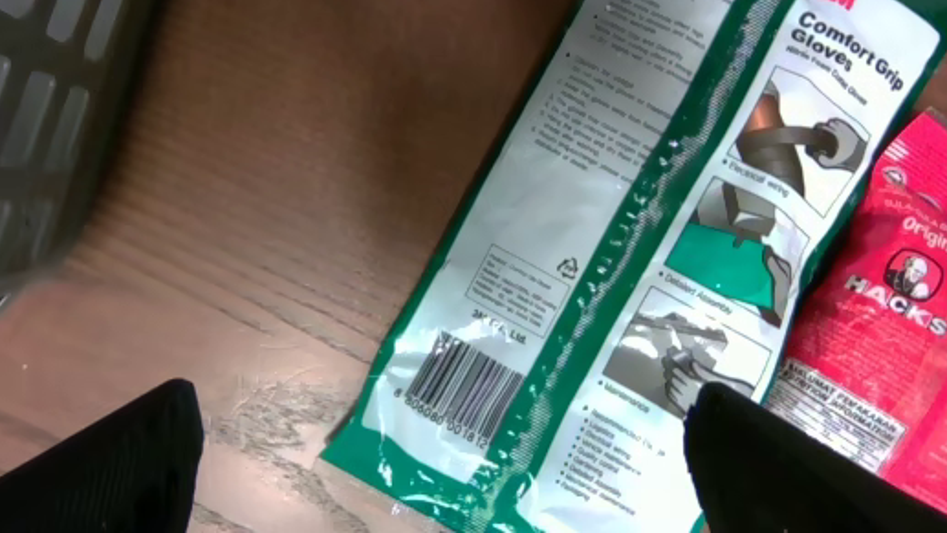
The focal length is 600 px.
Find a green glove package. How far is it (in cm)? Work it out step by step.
Pixel: (775, 2)
Edges: (509, 128), (805, 285)
Size in pixels = sqrt((805 - 509)^2 + (285 - 128)^2) = 335 px
Physical size: about 12.8 cm
Depth = focal length * physical size / size in pixels = 600 * 12.8 / 335 = 22.9 cm
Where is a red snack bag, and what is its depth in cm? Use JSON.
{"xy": [898, 387], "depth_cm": 21.0}
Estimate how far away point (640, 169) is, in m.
0.23
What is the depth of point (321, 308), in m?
0.24
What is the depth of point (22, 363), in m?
0.23
